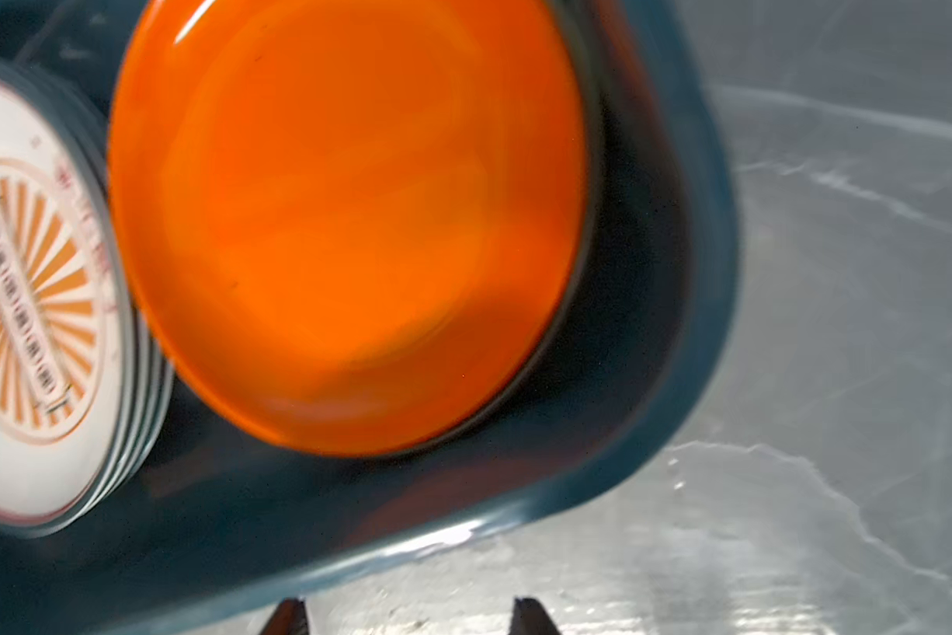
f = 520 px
Prompt: If the gripper picked up the orange plate at pixel (348, 166), would it bring it closer to the camera or farther from the camera to place it at the sunburst plate at pixel (1, 295)?
Response: Farther

Prompt: Horizontally, is the gripper to the left or right of the orange plate at pixel (348, 166) in the frame?
Response: Right

Prompt: Name the horizontal direction in the image that the sunburst plate at pixel (1, 295) should be moved to align with the gripper.
Response: Right

Prompt: To get the orange plate at pixel (348, 166) onto the sunburst plate at pixel (1, 295), is the required image direction down or up?
Response: Down

